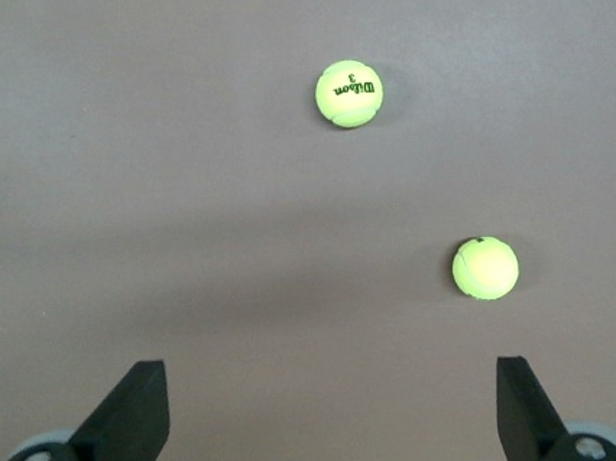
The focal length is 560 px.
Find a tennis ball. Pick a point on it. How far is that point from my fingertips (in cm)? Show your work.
Where the fingertips would meet: at (332, 367), depth ≈ 16.4 cm
Tennis ball: at (347, 93), depth ≈ 55.1 cm
Forward = object depth − fingertip depth = 55.1 − 16.4 = 38.7 cm
Right of the fingertips ≈ -1.0 cm
Down from the fingertips ≈ -12.9 cm
Straight-line distance = √(forward² + right² + down²) = √(38.7² + (-1.0)² + (-12.9)²) = 40.8 cm
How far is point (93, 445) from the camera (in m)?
0.113
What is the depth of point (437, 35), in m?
0.609
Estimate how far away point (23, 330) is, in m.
0.631
